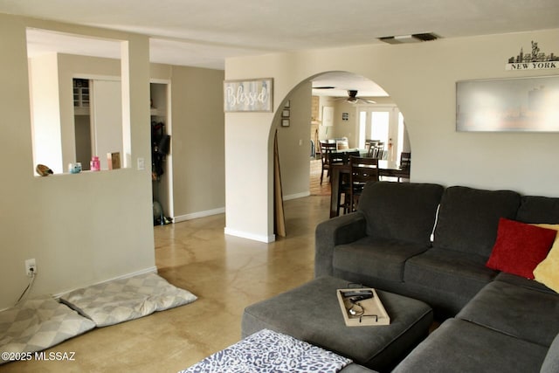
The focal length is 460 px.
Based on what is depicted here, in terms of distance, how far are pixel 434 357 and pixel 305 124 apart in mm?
7060

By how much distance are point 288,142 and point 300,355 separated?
6.62m

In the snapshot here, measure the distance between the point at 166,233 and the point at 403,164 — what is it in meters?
3.37

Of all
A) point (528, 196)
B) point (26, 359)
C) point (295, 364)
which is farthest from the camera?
point (528, 196)

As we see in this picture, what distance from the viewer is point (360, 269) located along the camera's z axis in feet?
12.0

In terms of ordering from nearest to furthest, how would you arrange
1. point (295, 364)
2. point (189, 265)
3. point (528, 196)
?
point (295, 364) → point (528, 196) → point (189, 265)

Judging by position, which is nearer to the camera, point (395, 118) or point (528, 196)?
point (528, 196)

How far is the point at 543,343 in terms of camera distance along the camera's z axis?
7.27ft

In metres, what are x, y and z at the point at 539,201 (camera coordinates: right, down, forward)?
(1.95, 0.11, 3.45)

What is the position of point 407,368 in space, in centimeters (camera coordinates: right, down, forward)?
(55, 78, 198)

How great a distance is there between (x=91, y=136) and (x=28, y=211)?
2.62m

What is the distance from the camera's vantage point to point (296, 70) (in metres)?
5.10

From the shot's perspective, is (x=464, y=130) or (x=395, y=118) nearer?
(x=464, y=130)

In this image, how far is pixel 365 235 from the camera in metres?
4.18

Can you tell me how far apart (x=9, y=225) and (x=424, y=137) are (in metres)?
3.54

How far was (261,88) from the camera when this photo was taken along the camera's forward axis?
5.36m

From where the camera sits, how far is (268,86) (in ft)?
17.4

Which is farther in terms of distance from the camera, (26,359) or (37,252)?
(37,252)

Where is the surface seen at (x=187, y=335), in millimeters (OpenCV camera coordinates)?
(-644, 1044, 3213)

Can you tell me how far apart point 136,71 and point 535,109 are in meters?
3.37

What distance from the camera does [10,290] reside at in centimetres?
351

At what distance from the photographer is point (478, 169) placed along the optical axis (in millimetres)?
3979

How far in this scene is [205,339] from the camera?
3168 mm
